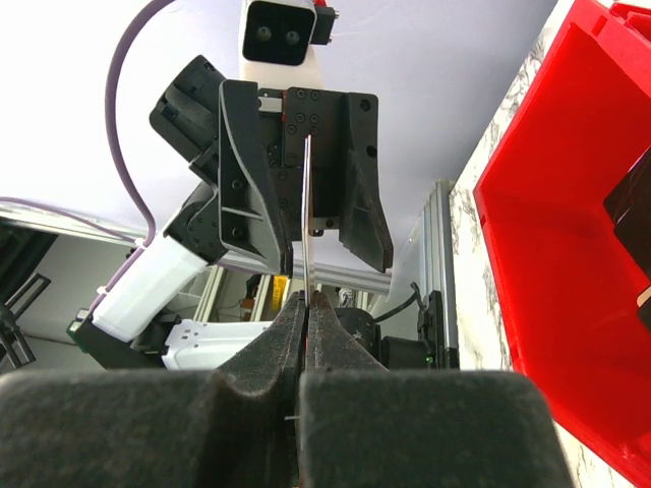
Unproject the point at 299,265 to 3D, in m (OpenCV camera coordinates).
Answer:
(-0.062, 0.040, 0.846)

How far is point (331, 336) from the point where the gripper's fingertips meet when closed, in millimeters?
51

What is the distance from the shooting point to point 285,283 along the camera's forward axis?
2.45 metres

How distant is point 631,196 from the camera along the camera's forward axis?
0.23 meters

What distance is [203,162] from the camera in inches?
12.88

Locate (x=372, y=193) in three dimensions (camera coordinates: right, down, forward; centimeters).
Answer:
(2.6, -3.1, 23.1)

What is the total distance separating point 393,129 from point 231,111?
0.39 metres

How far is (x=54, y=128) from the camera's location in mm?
649

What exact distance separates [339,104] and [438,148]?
0.36 meters

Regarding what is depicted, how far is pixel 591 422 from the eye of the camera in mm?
157

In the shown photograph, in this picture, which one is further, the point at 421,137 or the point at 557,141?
the point at 421,137

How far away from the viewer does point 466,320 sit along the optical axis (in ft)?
1.42

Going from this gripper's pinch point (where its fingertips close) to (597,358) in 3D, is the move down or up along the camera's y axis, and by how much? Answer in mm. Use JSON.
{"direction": "down", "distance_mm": 32}

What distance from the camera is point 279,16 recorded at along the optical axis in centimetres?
23.8

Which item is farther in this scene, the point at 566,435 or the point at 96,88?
the point at 96,88

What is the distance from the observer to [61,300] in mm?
2674

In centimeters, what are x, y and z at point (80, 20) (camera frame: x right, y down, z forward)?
(-31.3, -28.6, 49.8)

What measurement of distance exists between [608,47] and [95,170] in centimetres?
77.6

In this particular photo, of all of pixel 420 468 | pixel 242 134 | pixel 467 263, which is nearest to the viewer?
pixel 420 468

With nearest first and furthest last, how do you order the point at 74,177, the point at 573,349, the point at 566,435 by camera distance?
1. the point at 573,349
2. the point at 566,435
3. the point at 74,177

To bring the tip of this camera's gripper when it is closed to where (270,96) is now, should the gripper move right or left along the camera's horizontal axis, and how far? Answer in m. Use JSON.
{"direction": "left", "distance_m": 0.030}

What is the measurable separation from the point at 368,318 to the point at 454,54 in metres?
0.33

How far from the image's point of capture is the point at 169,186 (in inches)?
28.54

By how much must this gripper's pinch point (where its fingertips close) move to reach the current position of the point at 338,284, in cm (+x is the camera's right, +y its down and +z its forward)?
(2.6, 6.0, 70.2)

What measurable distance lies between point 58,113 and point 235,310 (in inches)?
72.71

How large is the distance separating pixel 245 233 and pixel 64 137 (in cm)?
59.8

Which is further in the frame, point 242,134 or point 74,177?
point 74,177
